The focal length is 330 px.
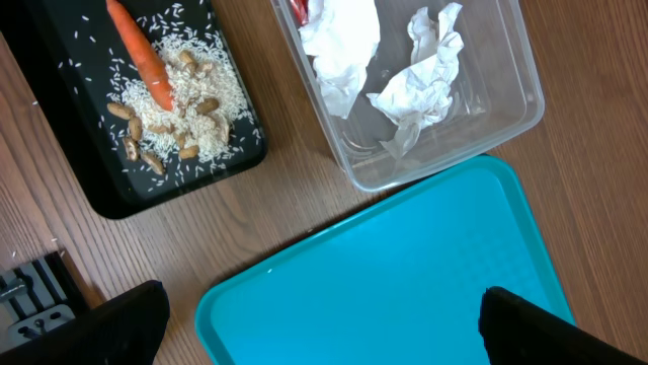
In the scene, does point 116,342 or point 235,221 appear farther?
point 235,221

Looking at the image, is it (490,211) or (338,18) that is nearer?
(338,18)

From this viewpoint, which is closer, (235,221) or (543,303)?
(235,221)

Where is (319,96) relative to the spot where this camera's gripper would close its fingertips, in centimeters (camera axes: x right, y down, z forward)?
(-0.5, -10.7, 18.4)

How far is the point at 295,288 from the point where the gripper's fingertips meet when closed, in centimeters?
31.0

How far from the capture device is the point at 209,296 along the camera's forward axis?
36.9 centimetres

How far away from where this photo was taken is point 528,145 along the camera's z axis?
1.311ft

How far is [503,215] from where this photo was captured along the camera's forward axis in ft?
1.33

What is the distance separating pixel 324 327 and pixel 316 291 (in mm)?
48

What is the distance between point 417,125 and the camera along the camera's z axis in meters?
0.34

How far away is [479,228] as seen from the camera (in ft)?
1.33

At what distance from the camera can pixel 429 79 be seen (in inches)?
13.22

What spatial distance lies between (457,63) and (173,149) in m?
0.31

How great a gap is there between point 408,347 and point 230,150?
0.33 metres

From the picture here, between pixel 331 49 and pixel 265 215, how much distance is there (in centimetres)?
19.1

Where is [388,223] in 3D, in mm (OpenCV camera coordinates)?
(74, 47, 392)

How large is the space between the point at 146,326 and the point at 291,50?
1.067 feet

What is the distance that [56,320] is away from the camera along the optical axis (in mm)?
341

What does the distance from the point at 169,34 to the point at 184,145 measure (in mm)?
114

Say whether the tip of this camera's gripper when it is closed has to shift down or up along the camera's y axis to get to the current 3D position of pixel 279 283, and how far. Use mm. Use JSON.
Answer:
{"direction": "down", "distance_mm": 83}

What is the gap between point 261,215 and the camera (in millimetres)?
376

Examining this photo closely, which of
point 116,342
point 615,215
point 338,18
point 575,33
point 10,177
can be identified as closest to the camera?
point 116,342

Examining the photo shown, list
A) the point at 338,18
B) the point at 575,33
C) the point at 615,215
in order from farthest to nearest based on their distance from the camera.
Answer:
the point at 615,215
the point at 575,33
the point at 338,18

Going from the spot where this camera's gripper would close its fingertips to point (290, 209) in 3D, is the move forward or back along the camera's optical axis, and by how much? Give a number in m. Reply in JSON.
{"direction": "forward", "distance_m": 0.284}

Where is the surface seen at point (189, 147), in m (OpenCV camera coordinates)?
(-0.145, -0.039, 0.349)

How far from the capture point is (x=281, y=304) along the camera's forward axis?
0.39 metres

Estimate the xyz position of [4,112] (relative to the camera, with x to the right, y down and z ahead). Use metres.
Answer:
(-0.329, -0.074, 0.334)
